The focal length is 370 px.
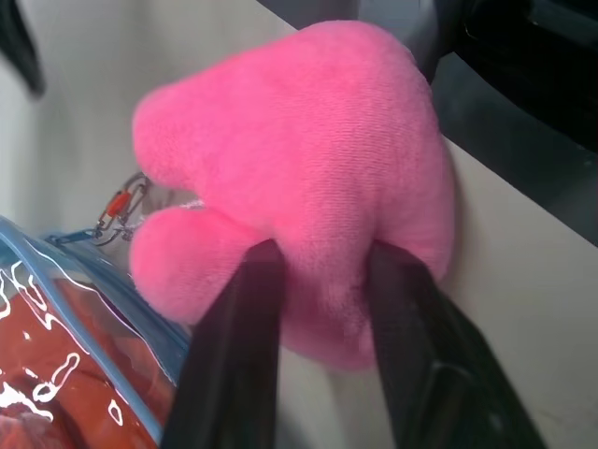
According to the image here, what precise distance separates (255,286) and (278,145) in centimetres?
3.9

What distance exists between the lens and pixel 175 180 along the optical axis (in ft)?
0.356

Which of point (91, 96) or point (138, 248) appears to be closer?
point (138, 248)

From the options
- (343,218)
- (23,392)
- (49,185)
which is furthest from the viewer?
(49,185)

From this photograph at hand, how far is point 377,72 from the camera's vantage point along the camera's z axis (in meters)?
0.092

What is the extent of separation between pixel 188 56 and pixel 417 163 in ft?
0.567

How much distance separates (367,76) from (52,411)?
0.560 ft

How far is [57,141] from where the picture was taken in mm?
221

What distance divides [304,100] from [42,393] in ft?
0.519

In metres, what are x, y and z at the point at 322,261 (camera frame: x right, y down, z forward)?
(0.006, 0.009, 0.089)

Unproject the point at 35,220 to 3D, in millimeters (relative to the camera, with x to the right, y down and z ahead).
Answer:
(-150, -3, 208)

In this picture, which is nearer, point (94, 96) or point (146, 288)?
point (146, 288)

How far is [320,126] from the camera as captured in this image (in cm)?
9.1

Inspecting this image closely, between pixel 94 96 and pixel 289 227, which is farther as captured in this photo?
pixel 94 96

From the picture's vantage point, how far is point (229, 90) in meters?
0.105

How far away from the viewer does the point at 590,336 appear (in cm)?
12.7

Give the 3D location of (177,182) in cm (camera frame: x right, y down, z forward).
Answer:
(-3.6, -1.3, 10.9)

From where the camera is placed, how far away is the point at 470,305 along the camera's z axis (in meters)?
0.132

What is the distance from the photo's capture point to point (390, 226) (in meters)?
0.096

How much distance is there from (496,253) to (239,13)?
0.189 metres

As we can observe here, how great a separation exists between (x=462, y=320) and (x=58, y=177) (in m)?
0.228

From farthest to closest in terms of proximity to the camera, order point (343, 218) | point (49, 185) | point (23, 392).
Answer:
point (49, 185) → point (23, 392) → point (343, 218)

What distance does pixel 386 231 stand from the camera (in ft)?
0.316
